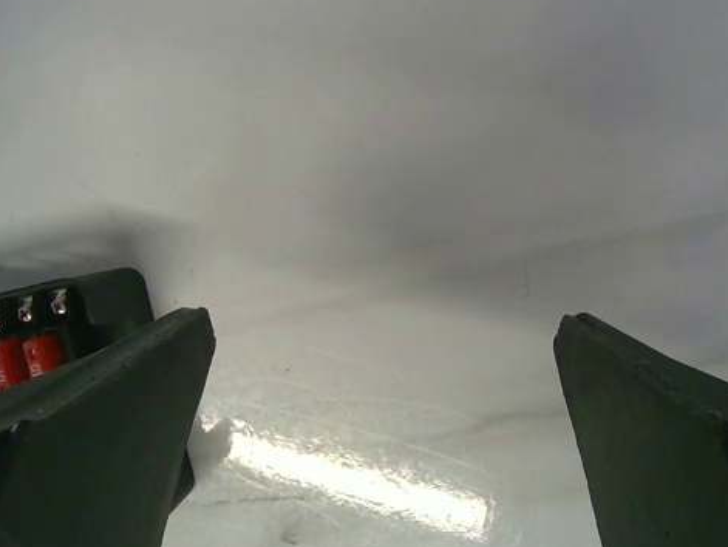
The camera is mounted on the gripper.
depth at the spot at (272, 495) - 21.5 centimeters
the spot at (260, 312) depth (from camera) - 20.7 centimeters
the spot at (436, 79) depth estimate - 18.7 centimeters
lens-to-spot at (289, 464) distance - 21.2 centimeters
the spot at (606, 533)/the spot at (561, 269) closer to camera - the spot at (606, 533)
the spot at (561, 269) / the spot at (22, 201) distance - 18.7 centimeters
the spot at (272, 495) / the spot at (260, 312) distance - 6.4 centimeters
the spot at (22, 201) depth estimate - 21.9 centimeters
